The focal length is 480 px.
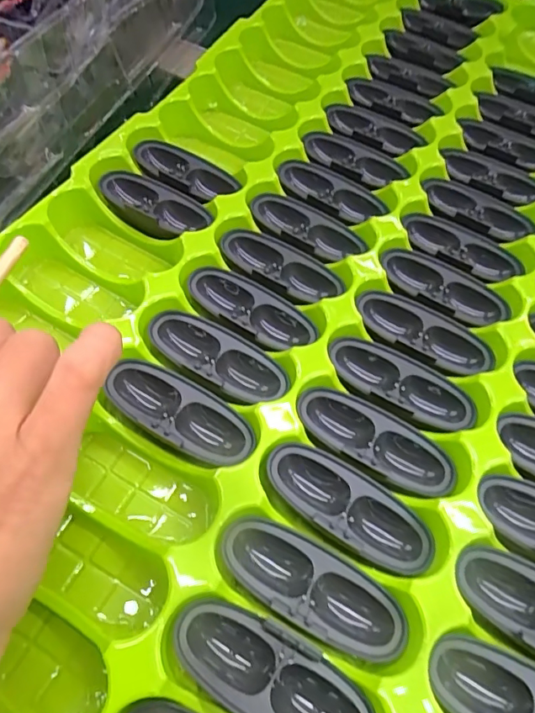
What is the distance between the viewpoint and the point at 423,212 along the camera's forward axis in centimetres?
26.5

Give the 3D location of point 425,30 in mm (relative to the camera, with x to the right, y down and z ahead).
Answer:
(109, -226, 339)

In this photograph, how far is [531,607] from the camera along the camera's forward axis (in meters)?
0.169

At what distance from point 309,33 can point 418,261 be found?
23.0cm

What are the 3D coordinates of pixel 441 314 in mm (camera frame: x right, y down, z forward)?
(83, -20, 234)

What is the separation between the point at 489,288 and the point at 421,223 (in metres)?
0.051

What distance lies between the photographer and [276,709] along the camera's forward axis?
14.6cm

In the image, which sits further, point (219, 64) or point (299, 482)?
point (219, 64)

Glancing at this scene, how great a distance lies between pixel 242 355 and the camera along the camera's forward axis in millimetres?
212

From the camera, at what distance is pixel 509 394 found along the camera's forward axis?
0.203m

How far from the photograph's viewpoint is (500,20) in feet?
1.095

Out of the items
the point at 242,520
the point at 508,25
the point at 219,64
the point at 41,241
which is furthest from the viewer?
the point at 508,25

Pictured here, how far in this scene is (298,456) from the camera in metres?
0.186

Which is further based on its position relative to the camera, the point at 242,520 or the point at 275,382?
the point at 275,382

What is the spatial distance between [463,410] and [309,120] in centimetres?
18.8

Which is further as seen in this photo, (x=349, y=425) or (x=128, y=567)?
(x=349, y=425)

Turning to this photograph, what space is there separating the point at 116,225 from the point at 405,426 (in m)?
0.177

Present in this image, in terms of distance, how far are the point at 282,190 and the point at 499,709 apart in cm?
23.9

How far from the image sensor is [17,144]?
28.3cm

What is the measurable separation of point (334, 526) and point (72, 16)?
1.088ft

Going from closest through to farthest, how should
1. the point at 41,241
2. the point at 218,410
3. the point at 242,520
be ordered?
the point at 242,520
the point at 218,410
the point at 41,241

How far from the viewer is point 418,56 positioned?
32.8cm

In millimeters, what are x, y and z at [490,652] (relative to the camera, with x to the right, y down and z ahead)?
(73, 98, 159)
